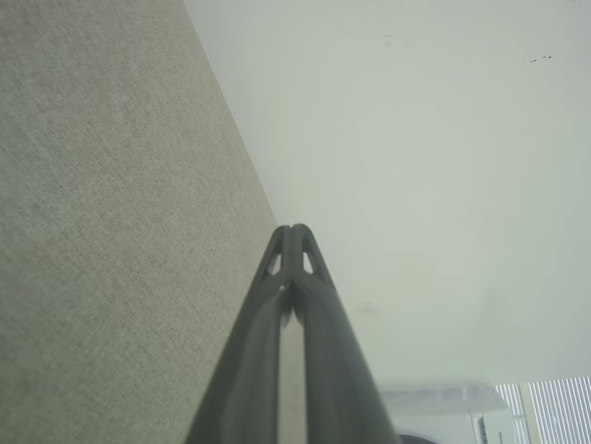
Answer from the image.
Point to a pale wall. column 468, row 185
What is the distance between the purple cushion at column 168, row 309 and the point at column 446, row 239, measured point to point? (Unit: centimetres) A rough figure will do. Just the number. purple cushion not visible
